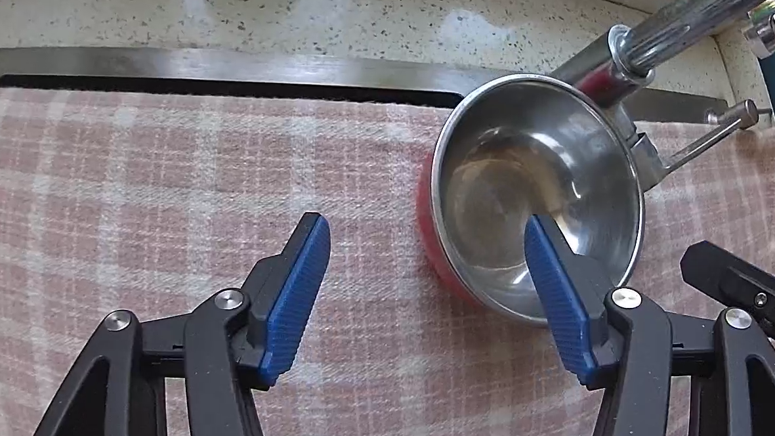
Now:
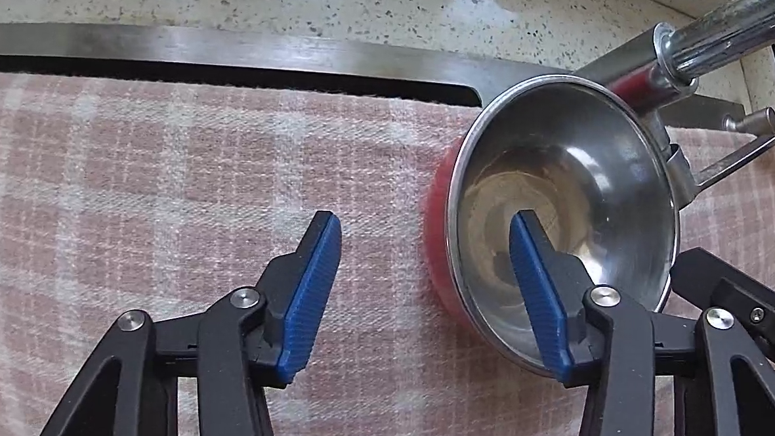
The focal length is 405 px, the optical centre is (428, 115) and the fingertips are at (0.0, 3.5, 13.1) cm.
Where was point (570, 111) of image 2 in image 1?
[537, 105]
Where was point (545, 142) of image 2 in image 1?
[516, 133]
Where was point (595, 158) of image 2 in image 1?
[562, 144]
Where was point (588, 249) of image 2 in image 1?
[564, 222]
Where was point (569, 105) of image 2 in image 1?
[535, 100]
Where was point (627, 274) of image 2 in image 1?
[600, 244]
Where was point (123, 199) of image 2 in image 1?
[161, 193]
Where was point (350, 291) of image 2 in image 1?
[357, 265]
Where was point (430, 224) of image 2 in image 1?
[421, 206]
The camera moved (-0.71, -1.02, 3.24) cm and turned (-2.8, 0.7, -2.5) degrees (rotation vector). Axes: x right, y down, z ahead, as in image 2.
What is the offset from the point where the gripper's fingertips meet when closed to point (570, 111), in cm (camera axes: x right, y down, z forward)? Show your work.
Match in image 1: (537, 105)
Lens distortion: too large to triangulate
Estimated depth ~ 15.4 cm
Right of the camera ~ 5.7 cm
Down from the camera ~ -0.1 cm
Offset = (right, down, depth) - fingertips = (5.7, -0.1, 15.4) - (0.0, 3.5, 13.1) = (5.7, -3.6, 2.3) cm
Is that point where the fingertips would close? no
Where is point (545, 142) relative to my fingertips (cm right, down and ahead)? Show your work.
Match in image 1: (516, 133)
Lens distortion: small
With the camera's turn undone = (516, 133) rotated by (2.8, -0.7, 2.5) degrees = (510, 117)
Disparity in x = 510 - 545 = -35 px
Pixels from centre = 510 - 428 = 82 px
Depth = (focal length * move right - pixels from centre * move ahead) / disparity = (405 * (-0.71) - 82 * 3.24) / (-35) = (-287.55 - 265.68) / (-35) = -553.23 / (-35) = 15.8 cm
Right of the camera = (x - centre x) * depth / focal length = (545 - 428) * 15.8 / 405 = 4.6 cm
Down from the camera = (y - centre y) * depth / focal length = (142 - 115) * 15.8 / 405 = 1.1 cm
Offset = (right, down, depth) - fingertips = (4.6, 1.1, 15.8) - (0.0, 3.5, 13.1) = (4.6, -2.4, 2.7) cm
Is that point where the fingertips would close? no
